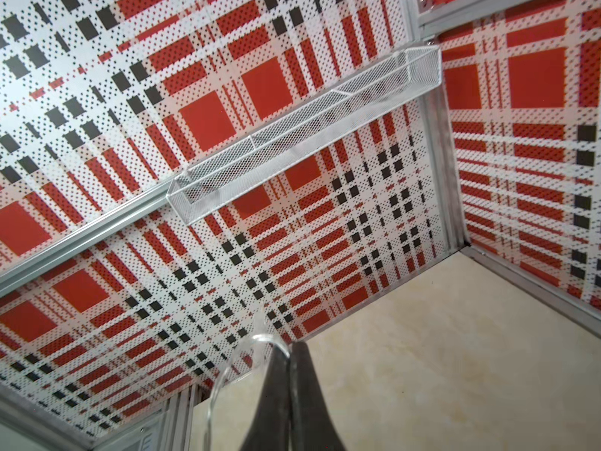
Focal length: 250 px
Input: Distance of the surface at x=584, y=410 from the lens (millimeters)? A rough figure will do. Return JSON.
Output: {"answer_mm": 345}
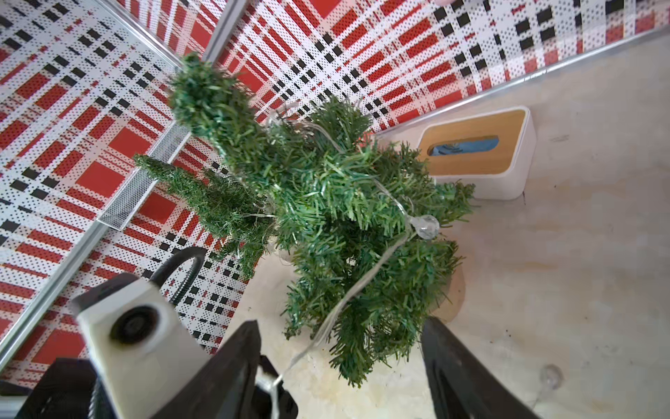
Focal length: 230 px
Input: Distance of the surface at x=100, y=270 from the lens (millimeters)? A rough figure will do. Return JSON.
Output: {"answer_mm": 613}
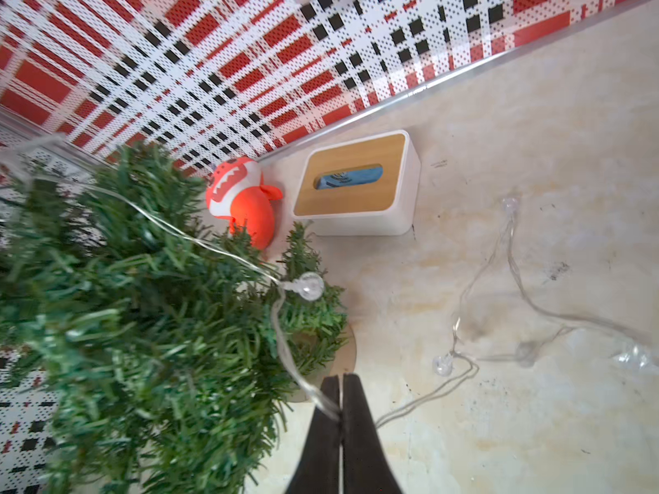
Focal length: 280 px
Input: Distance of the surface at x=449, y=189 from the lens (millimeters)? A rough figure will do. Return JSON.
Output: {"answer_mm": 372}
